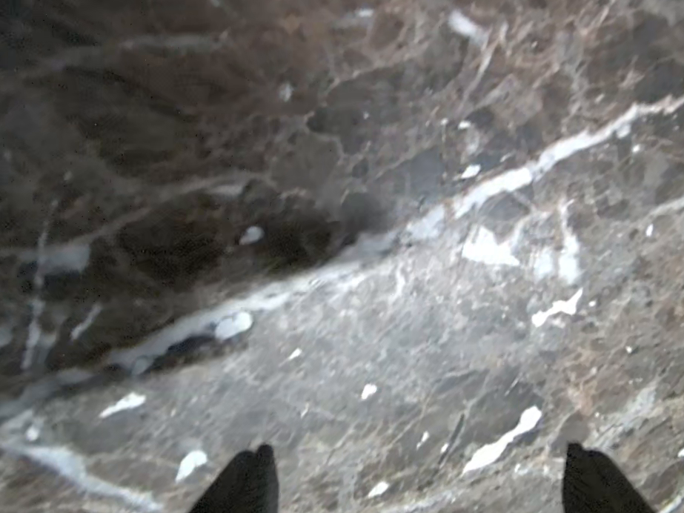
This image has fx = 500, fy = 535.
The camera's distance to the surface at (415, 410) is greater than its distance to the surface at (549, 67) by 32 millimetres.
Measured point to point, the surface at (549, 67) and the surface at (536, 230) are 43 millimetres apart.
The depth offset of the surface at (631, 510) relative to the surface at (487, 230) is -57 millimetres.
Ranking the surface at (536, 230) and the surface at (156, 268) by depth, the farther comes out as the surface at (536, 230).
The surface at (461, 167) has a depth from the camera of 122 millimetres.
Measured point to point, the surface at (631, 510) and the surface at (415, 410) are 78 millimetres apart.
